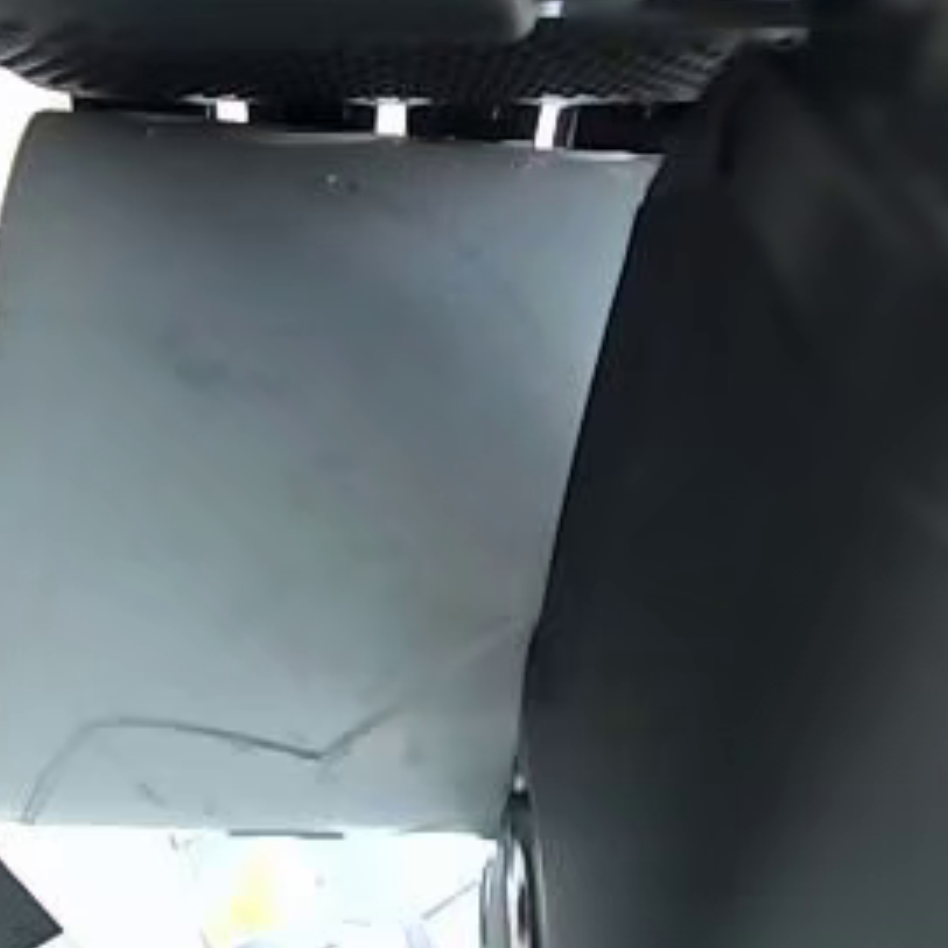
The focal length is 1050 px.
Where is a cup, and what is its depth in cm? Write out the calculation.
Location: (257, 456)
Edges: (272, 835), (322, 137)
Apparent size = sqrt((322 - 272)**2 + (835 - 137)**2) = 700 px
True size ~ 5.2 cm
Depth = focal length * true size / apparent size = 1050 * 5.2 / 700 = 7.8 cm
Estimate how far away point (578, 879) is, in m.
0.065
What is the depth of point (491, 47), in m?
0.060
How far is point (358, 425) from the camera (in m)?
0.073
